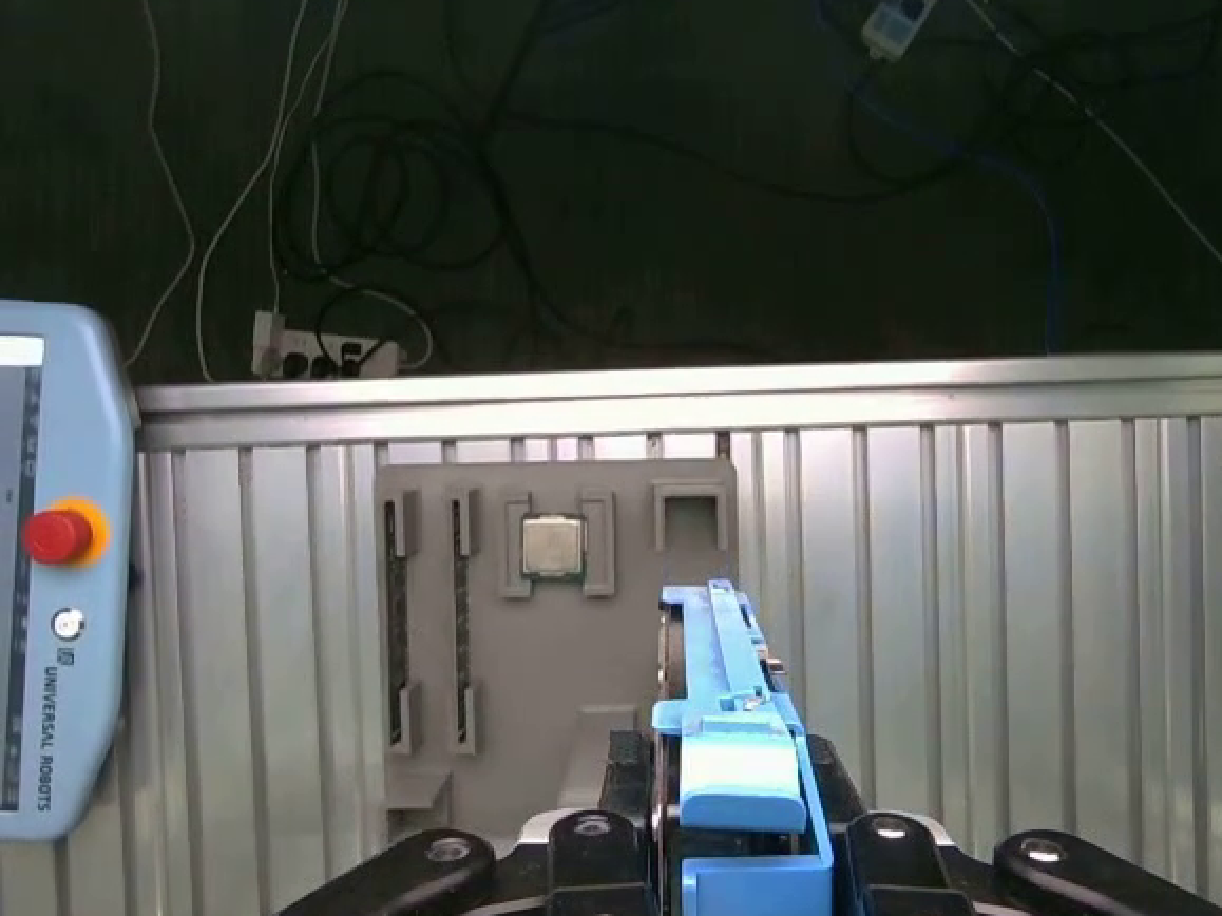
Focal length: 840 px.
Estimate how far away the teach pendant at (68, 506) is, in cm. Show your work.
True size ≈ 29.0 cm
Edge pixels: (68, 304), (68, 832)
Size in the image = 832 - 304 = 528 px
Depth = focal length · true size / size in the image = 840 · 29.0 / 528 = 46.1 cm
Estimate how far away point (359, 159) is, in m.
1.31
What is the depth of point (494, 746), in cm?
48.1
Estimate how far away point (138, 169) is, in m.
1.32
